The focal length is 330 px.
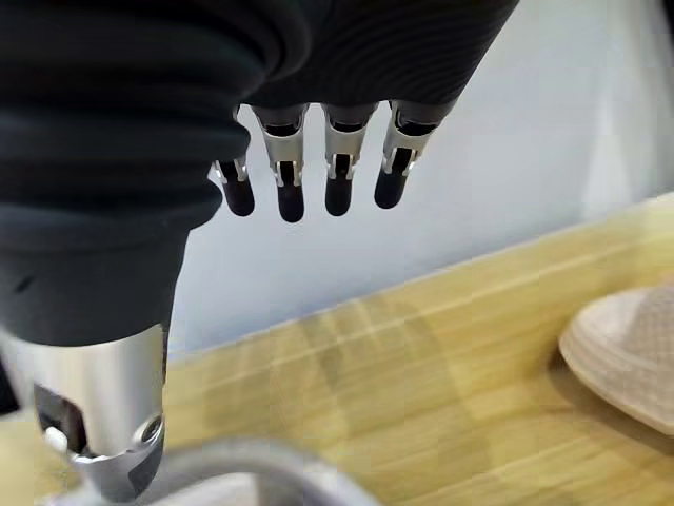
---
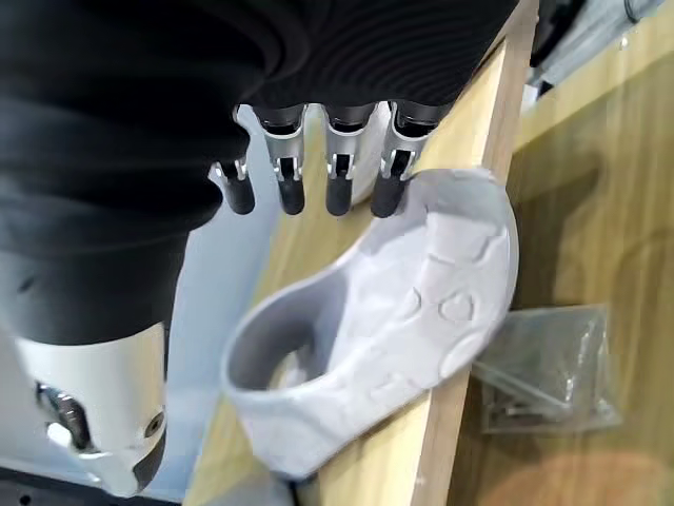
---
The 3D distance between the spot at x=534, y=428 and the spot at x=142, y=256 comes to 323 mm.
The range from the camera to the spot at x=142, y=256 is 61 mm.
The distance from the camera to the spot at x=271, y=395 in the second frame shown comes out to 159 mm.
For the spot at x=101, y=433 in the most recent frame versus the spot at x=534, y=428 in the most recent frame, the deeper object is the spot at x=534, y=428 in the most recent frame.
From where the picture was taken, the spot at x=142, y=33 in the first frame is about 40 mm away.
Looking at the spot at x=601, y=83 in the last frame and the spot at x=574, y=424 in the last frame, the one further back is the spot at x=601, y=83 in the last frame.
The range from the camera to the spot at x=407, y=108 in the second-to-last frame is 98 mm.
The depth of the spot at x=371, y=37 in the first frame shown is 65 mm.
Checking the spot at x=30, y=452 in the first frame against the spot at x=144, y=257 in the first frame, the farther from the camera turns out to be the spot at x=30, y=452 in the first frame.
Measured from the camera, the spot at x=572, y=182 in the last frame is 326 mm away.
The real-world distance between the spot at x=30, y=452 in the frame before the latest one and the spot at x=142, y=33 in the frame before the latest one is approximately 193 mm.
